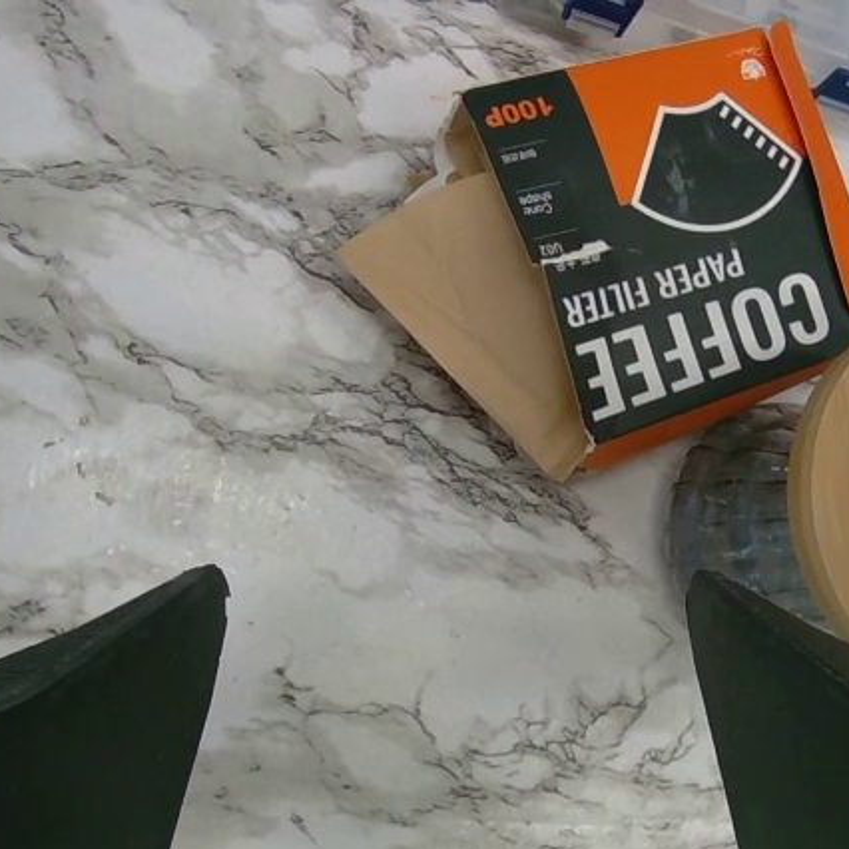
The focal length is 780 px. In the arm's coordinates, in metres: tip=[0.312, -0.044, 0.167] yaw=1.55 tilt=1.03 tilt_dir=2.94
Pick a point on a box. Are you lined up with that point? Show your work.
Box: at (636, 258)
Spot straight below the gripper: (357, 590)
Gap right in the image ≈ 0.089 m
Gap up in the image ≈ 0.117 m
Image right, in the arm's axes = (cos(yaw), sin(yaw)) = (cos(1.55), sin(1.55)) = (0.021, 1.000)
Image up, in the arm's axes = (-sin(yaw), cos(yaw)) = (-1.000, 0.021)
Move = gap right × image right + gap up × image up = 0.089 × (0.021, 1.000) + 0.117 × (-1.000, 0.021) = (-0.115, 0.091) m
Target = tip + move = (0.312, -0.044) + (-0.115, 0.091) = (0.197, 0.047) m
Distance to move = √((-0.115)² + 0.091²) = 0.147 m
Lined up (within 0.02 m)? 0.147 ≥ 0.02, so no
